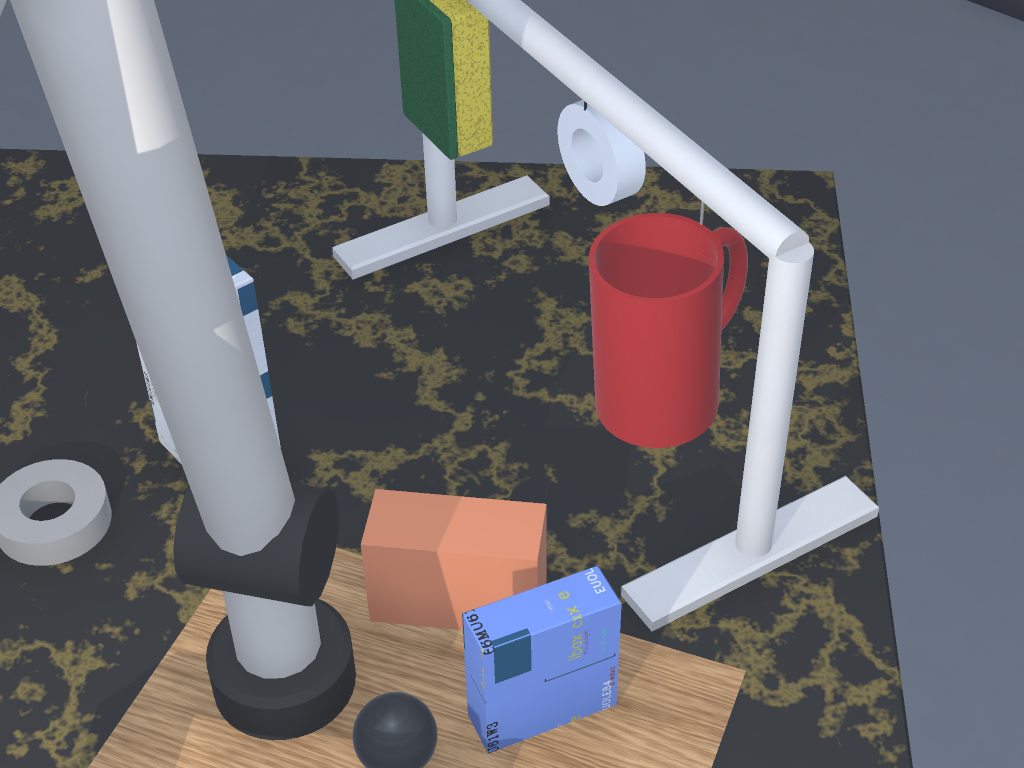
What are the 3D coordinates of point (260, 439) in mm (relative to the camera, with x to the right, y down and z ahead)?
(-109, 24, 691)

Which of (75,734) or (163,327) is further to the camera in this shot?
(75,734)

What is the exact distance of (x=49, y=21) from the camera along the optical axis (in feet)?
1.642

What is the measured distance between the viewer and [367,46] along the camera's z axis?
2.983 m

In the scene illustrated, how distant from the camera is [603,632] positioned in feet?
2.598

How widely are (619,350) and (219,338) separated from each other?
25.5 cm

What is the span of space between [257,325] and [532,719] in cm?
25.5

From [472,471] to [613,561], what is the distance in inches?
4.31

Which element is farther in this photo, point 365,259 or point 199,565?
point 365,259

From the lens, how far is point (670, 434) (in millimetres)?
857

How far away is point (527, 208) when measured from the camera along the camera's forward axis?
1150 mm

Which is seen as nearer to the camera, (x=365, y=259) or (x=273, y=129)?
(x=365, y=259)

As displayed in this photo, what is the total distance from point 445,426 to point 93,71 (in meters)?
0.505

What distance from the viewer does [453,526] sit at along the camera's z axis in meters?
0.848

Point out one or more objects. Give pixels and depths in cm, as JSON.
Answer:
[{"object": "sponge", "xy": [446, 73], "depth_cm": 96.2}]

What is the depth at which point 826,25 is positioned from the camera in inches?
118.60

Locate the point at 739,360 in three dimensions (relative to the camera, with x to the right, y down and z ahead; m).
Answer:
(0.148, -0.015, 1.037)

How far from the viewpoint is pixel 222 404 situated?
0.658 metres
